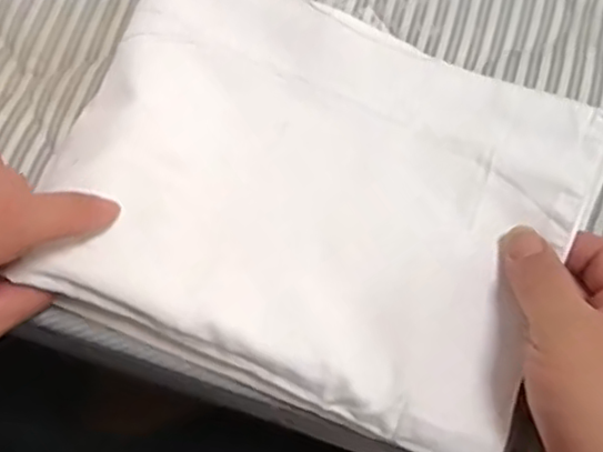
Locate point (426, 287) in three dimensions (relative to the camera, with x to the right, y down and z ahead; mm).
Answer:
(63, 30, 354)

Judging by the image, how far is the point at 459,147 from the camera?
378 mm

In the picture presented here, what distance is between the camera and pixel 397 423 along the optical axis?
330 mm

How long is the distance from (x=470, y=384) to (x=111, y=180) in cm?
20.0

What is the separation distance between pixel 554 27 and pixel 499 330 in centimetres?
19.2

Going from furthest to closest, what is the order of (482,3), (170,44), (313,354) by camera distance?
(482,3) > (170,44) > (313,354)

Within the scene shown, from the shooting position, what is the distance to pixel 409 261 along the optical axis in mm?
359

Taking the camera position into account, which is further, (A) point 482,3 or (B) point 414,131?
(A) point 482,3

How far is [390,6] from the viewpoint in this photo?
42.4 cm

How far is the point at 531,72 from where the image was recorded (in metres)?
0.411

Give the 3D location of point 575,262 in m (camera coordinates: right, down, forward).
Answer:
(0.137, 0.018, 0.354)

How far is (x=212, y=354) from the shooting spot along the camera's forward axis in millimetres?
343

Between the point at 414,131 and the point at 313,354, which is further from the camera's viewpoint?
the point at 414,131

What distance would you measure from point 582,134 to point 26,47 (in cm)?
31.8

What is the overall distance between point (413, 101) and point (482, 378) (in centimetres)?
15.1

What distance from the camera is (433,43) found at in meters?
0.414

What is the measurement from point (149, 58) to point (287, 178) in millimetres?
97

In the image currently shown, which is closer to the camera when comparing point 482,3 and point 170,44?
point 170,44

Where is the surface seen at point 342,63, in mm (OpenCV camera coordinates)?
(23, -89, 385)

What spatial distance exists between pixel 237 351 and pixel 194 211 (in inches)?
2.85

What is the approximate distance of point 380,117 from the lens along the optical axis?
38.3cm

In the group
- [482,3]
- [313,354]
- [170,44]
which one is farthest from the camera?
[482,3]

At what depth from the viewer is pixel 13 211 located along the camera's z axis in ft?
0.983
